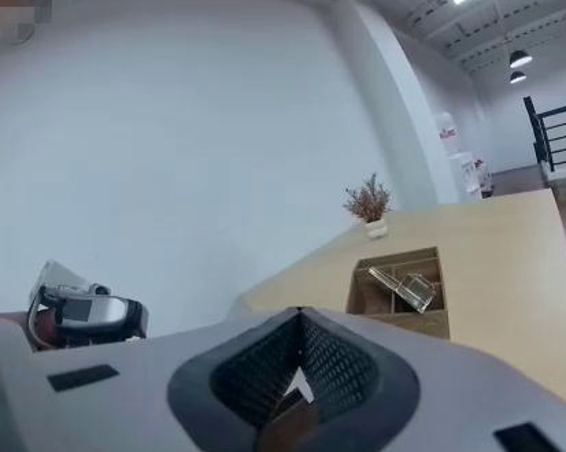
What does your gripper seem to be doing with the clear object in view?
Approaching it or moving away
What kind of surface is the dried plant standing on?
A light wood-coloured tabletop
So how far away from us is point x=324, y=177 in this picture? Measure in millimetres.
1133 millimetres
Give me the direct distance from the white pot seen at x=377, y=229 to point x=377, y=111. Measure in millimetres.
1106 millimetres
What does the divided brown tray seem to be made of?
Wood
